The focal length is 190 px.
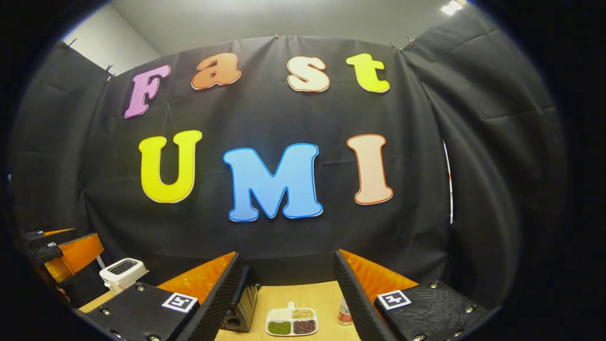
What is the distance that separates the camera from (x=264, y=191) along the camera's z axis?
63.5 centimetres

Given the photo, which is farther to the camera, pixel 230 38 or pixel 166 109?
pixel 230 38

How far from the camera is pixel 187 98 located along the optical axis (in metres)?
0.642

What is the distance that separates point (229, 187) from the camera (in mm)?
630

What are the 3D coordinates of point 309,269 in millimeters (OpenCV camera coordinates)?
(36, 438, 634)

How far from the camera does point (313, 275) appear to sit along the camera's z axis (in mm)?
635

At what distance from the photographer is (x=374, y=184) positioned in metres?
0.674

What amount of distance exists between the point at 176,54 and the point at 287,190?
104.5cm

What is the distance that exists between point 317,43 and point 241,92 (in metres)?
0.534

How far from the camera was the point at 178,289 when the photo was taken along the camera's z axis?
0.067 metres

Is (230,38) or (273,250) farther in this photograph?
(230,38)

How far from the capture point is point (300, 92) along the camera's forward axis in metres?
0.695

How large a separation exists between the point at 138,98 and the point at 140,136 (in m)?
0.259

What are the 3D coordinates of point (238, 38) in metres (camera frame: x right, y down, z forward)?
(-0.348, -0.895, 0.790)

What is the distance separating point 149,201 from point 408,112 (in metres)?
1.212

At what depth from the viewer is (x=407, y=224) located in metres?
0.668

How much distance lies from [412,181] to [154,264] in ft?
3.917

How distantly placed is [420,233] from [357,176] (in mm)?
420

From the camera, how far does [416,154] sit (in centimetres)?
69.6

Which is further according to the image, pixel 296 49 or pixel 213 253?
pixel 296 49

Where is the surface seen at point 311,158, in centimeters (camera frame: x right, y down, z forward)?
(3.1, -4.8, 66.3)
